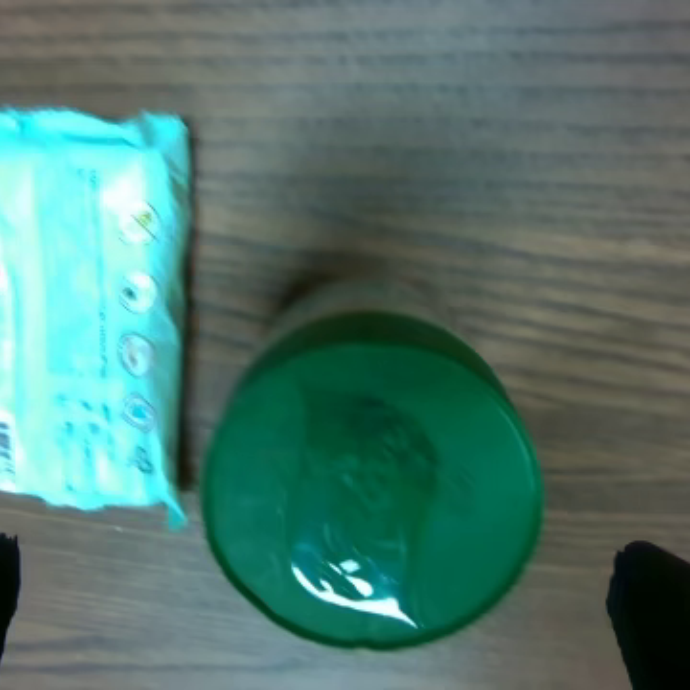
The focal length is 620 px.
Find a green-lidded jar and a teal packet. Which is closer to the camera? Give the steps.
Green-lidded jar: at (374, 485), depth ~ 10.5 cm
Teal packet: at (50, 184), depth ~ 16.5 cm
Compare the depths: 10.5 < 16.5
Closer: green-lidded jar
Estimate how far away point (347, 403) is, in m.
0.103
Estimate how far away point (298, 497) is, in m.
0.106
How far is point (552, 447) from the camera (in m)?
0.200
